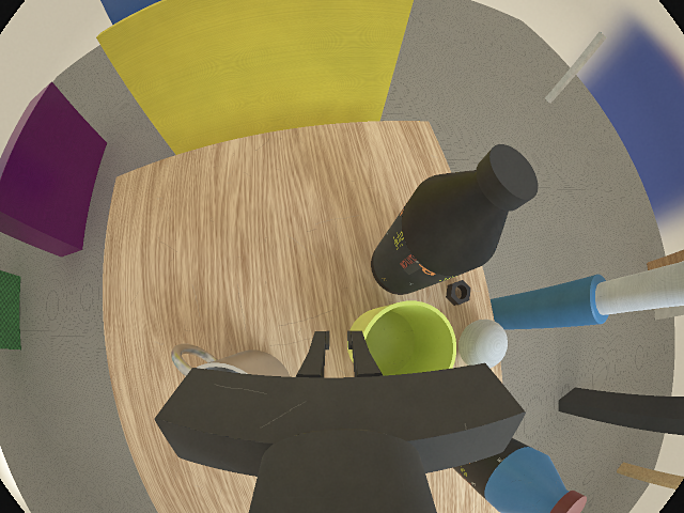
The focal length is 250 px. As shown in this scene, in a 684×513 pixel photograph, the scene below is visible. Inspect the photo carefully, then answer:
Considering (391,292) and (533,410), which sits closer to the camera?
(391,292)

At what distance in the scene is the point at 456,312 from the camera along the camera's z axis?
10.77 inches

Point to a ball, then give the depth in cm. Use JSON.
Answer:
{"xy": [483, 343], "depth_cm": 21.5}

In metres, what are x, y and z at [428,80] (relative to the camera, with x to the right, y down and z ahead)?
(0.601, -1.228, 1.407)

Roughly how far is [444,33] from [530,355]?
9.284ft

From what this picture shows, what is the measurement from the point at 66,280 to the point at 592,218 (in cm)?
366.9

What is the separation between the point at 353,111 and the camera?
544 mm

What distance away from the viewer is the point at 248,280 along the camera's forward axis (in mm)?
267

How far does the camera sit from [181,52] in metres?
0.278

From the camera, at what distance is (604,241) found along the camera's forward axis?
4.016ft

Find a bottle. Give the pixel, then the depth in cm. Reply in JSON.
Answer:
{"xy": [452, 222], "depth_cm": 12.5}

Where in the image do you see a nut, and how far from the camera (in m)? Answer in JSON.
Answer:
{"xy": [463, 290], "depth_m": 0.275}

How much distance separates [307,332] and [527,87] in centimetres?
285.1

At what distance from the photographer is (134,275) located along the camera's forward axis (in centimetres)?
25.5

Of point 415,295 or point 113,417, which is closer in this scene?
point 415,295

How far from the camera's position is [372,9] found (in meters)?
0.282

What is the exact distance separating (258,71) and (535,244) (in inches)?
59.00

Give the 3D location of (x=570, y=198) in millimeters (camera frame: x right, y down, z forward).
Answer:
(1645, -420, 1272)

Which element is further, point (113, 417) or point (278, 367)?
point (113, 417)

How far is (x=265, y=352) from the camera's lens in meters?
0.249

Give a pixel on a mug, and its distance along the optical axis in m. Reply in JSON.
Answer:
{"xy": [407, 338], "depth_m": 0.259}
